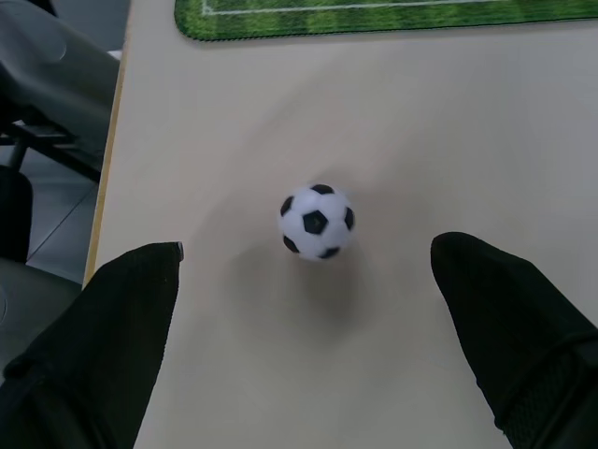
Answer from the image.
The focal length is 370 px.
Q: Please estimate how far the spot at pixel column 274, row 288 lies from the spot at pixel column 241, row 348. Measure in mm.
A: The distance is about 20 millimeters.
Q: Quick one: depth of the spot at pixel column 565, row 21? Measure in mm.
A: Approximately 150 millimeters.
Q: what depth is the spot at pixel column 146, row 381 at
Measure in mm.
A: I'd say 74 millimeters.
